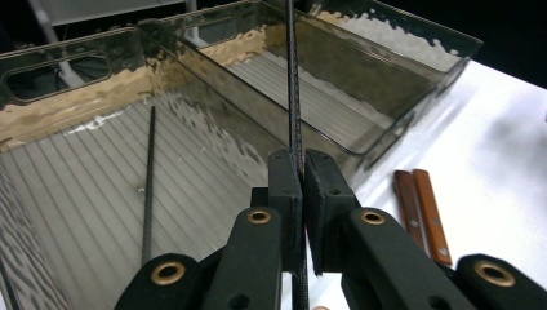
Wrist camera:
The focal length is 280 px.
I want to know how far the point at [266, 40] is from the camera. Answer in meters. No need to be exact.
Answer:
0.42 meters or so.
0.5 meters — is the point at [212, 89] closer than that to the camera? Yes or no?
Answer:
yes
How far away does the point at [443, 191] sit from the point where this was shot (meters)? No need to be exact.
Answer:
About 0.28 meters from the camera.
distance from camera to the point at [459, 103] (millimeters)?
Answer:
About 398 millimeters.
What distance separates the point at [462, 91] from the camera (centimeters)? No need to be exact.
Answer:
The point at [462, 91] sits about 42 centimeters away.
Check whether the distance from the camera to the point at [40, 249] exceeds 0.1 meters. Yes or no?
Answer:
yes
